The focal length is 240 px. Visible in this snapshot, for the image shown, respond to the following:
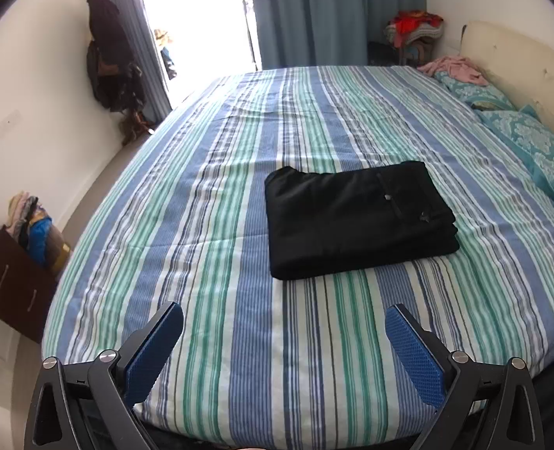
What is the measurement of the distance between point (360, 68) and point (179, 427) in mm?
1741

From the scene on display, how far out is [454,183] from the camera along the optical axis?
458 mm

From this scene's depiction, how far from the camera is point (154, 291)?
35.6 cm

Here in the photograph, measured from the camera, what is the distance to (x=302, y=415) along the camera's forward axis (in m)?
0.207

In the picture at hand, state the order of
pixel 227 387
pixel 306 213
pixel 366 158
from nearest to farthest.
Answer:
pixel 227 387 < pixel 306 213 < pixel 366 158

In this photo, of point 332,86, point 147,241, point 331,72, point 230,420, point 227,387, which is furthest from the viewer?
point 331,72

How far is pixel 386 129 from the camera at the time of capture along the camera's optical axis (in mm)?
656

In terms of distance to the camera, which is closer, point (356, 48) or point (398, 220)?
point (398, 220)

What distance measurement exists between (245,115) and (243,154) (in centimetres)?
28.9

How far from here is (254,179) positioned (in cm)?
52.9

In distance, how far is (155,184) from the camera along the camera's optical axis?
1.933ft

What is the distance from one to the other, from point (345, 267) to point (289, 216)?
11.7 centimetres

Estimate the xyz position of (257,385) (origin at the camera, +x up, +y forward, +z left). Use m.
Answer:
(-0.189, 0.238, 0.024)

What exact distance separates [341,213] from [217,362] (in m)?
0.286

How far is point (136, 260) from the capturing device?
1.357ft

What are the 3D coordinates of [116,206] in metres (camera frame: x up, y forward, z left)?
(0.054, 0.551, 0.438)

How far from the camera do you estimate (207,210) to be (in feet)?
1.570

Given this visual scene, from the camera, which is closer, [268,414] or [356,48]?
[268,414]

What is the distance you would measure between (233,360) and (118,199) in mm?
554

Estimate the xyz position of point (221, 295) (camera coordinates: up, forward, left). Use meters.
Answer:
(-0.102, 0.334, 0.081)

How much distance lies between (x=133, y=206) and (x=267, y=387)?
0.522 meters

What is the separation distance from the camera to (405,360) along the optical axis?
8.0 cm

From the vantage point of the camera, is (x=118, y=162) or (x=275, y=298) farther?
(x=118, y=162)
